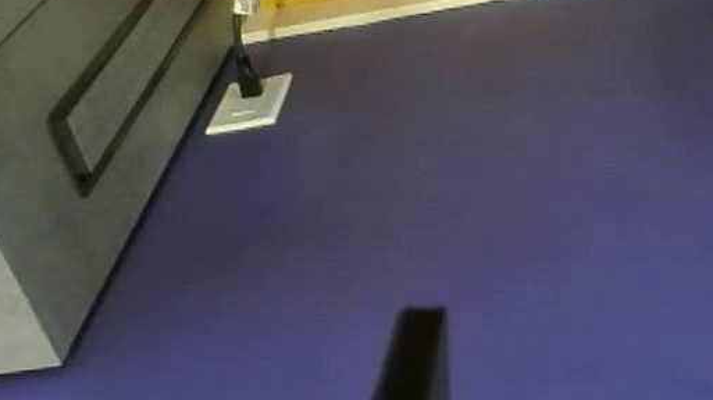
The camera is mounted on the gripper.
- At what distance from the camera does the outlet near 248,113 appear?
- roughly 1.223 m
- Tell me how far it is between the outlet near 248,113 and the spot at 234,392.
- roughly 0.515 m
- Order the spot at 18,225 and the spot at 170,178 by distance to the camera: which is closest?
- the spot at 18,225
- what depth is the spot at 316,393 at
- roughly 0.740 m
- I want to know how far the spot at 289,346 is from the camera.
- roughly 0.800 m
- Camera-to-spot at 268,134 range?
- roughly 1.166 m
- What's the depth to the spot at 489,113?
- roughly 1.071 m
